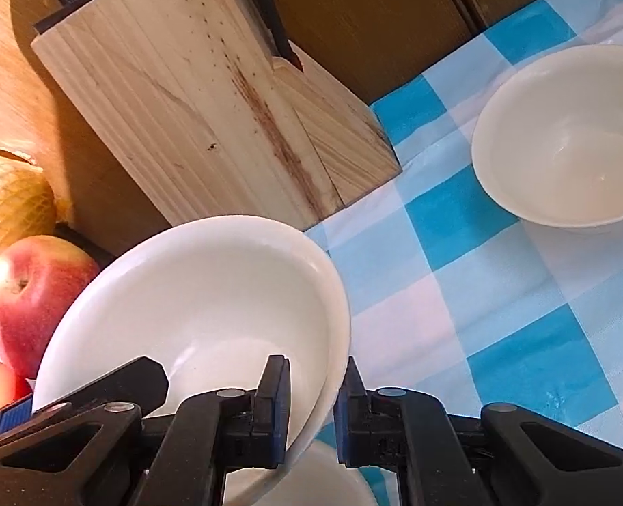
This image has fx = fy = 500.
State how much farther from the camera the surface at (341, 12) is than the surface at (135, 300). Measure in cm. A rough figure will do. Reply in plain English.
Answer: Estimated 14 cm.
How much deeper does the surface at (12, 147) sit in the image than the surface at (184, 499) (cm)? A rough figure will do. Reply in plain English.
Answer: The surface at (12, 147) is 28 cm farther back.
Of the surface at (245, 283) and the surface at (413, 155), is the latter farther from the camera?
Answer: Yes.
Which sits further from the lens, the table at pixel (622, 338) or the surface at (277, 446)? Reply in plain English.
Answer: Farther: the table at pixel (622, 338)
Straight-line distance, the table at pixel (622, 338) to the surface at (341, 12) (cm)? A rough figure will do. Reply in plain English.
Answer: Just about 26 cm.
